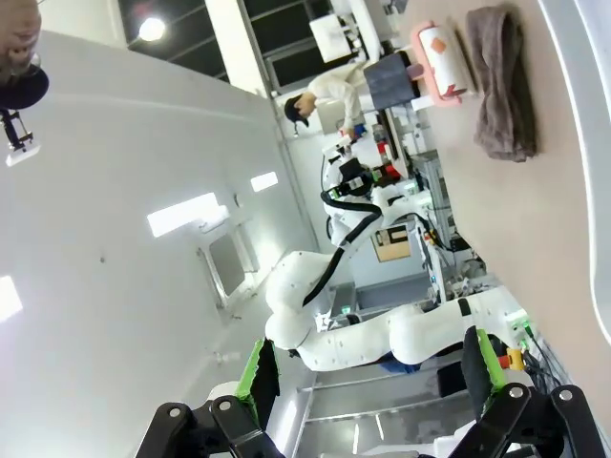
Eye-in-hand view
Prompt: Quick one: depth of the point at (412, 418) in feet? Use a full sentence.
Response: The scene depth at the point at (412, 418) is 10.2 ft.

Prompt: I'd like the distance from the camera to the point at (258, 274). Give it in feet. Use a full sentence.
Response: From the lens, the point at (258, 274) is about 12.2 ft away.

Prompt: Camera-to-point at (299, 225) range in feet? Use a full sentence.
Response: The scene depth at the point at (299, 225) is 18.0 ft.

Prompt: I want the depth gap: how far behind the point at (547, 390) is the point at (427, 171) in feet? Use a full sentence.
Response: Seen from the camera, the point at (427, 171) lies further off than the point at (547, 390) by about 4.9 ft.

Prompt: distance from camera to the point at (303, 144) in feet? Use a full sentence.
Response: The distance between the lens and the point at (303, 144) is 17.7 ft.

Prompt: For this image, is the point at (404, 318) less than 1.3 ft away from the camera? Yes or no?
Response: no

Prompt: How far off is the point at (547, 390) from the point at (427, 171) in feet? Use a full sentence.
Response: The Euclidean distance from the point at (427, 171) to the point at (547, 390) measures 5.6 ft.

